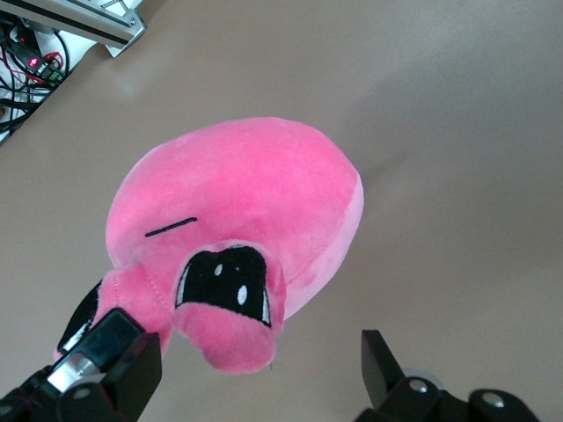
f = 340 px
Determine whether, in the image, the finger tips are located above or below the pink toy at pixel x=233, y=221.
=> Below.
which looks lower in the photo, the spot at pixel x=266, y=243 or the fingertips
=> The fingertips.
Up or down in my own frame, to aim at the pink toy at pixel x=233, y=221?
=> Up.
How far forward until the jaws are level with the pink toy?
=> 7.8cm.
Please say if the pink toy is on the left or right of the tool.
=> Left.
